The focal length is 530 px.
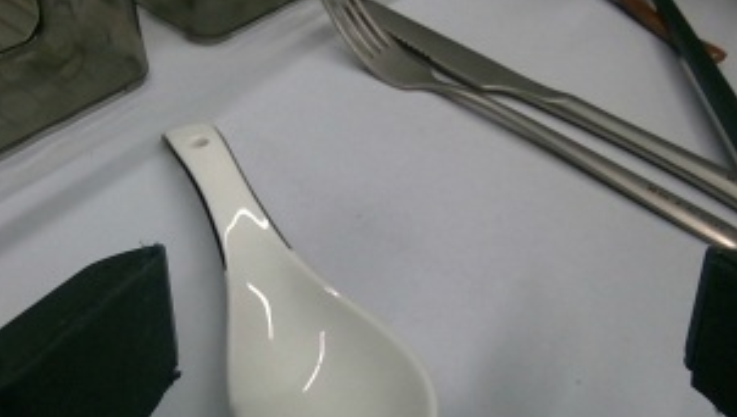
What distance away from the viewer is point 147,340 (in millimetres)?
79

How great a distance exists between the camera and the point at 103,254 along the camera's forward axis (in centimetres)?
15.1

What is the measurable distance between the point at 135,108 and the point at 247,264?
8.8 cm

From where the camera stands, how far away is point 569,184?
7.67 inches

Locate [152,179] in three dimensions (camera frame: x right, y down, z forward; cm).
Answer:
(-6.9, -0.9, 17.1)

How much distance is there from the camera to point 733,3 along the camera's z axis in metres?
0.320

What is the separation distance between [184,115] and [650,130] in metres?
0.189

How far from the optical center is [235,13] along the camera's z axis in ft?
0.730

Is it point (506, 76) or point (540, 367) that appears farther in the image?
point (506, 76)

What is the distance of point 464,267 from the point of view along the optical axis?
164mm

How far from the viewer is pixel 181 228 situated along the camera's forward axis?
0.160 m

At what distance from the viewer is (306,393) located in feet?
0.396

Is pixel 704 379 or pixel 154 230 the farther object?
pixel 154 230

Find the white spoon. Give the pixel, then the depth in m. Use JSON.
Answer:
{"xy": [306, 381], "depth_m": 0.124}

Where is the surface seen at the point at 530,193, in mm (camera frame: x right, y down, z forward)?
(58, -5, 189)

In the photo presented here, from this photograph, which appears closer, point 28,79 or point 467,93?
point 28,79

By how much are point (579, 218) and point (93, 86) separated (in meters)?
0.174

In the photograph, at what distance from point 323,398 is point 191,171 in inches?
3.11
